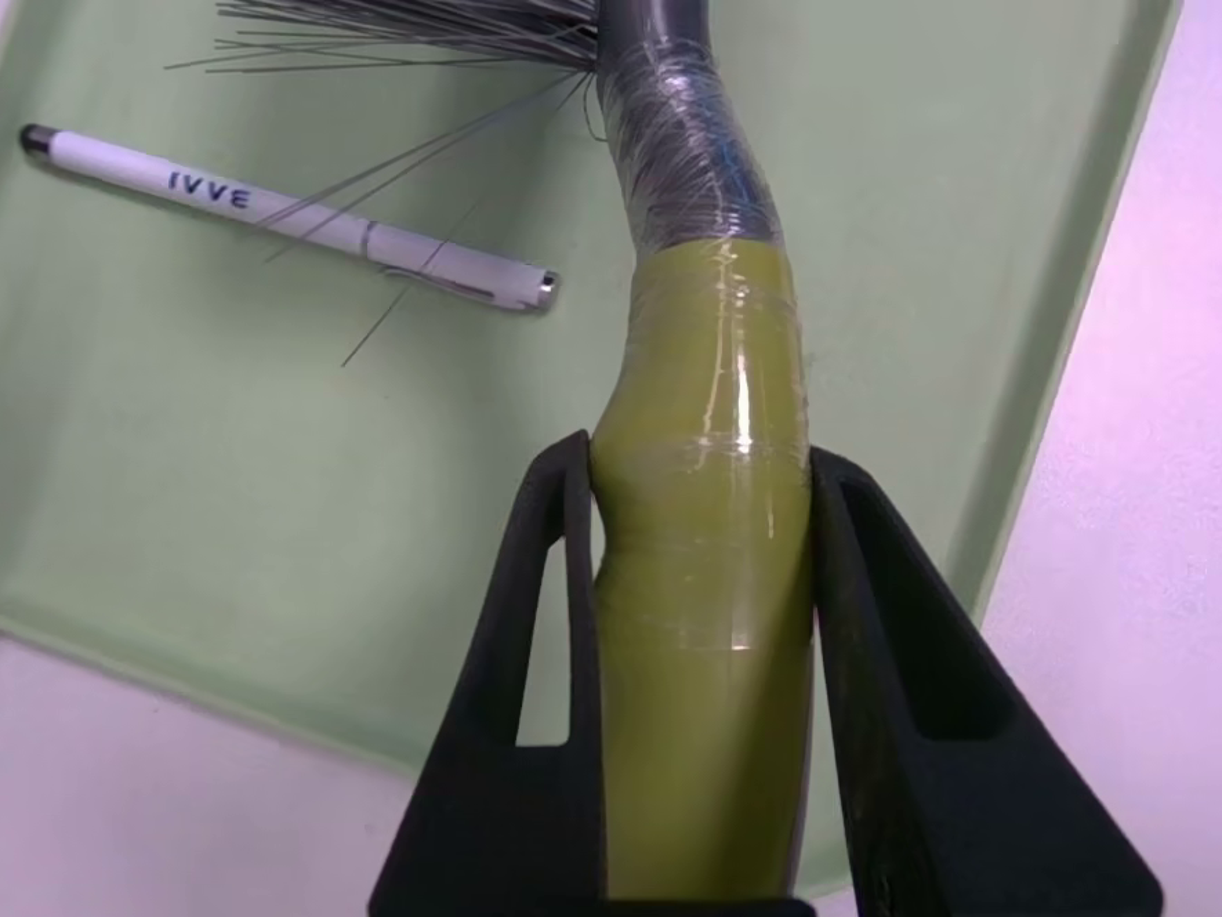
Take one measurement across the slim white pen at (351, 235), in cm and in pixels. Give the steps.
Real span ≈ 13.9 cm
Edges: (19, 133), (550, 296)
Apparent span = √((550 - 19)² + (296 - 133)²) = 555 px
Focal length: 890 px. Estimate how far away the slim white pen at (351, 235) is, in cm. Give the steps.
Distance = focal length × real span / apparent span = 890 × 13.9 / 555 = 22.3 cm
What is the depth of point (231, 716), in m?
0.217
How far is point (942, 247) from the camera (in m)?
0.217
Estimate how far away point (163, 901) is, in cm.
21.5
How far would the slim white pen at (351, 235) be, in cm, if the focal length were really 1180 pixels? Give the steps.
Distance = focal length × real span / apparent span = 1180 × 13.9 / 555 = 29.6 cm
